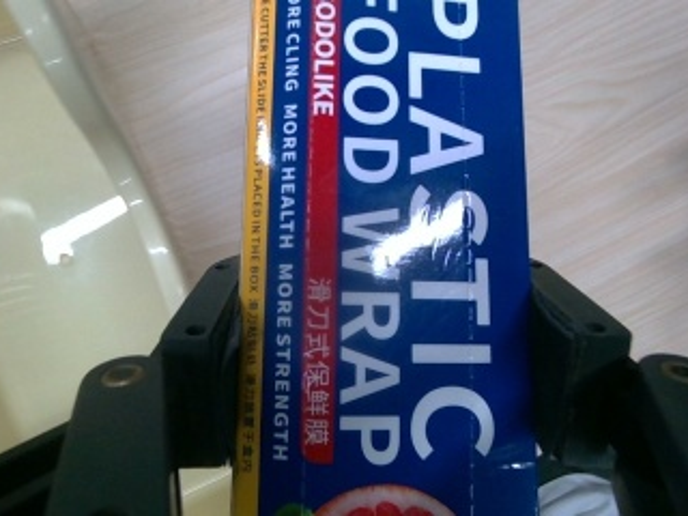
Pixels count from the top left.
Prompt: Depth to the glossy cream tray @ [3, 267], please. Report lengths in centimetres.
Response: 29.5 cm.

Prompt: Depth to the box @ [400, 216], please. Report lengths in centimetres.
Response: 8.8 cm.

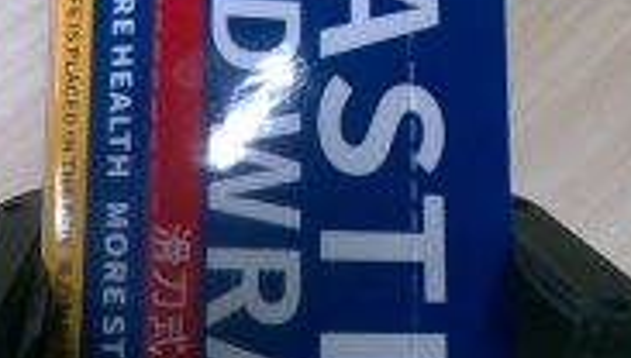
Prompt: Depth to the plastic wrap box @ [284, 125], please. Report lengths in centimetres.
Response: 8.7 cm.

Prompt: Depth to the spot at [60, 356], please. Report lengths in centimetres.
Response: 7.8 cm.

